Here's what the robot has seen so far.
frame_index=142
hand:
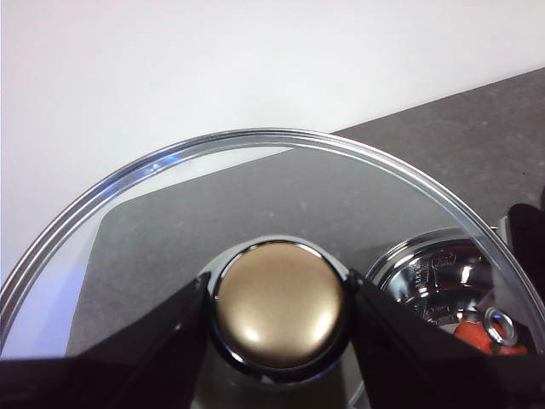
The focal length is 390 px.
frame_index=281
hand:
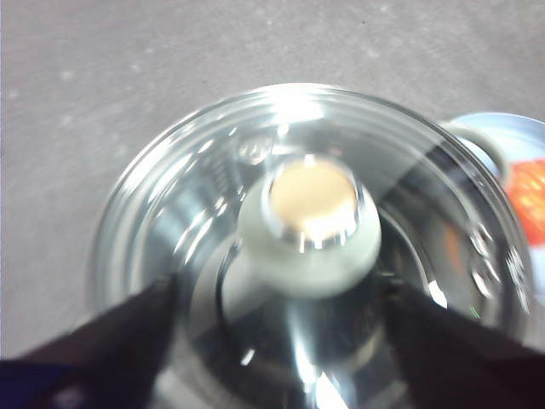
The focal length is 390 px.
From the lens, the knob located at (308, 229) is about 154 millimeters away.
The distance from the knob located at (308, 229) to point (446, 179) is 126 millimeters.
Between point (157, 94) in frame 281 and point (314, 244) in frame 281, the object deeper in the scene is point (157, 94) in frame 281.
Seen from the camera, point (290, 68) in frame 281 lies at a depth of 460 millimeters.
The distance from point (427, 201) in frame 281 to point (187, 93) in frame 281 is 309 millimeters.
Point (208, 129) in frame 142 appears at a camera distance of 786 millimeters.
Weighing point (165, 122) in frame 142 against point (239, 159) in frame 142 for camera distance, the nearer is point (165, 122) in frame 142.
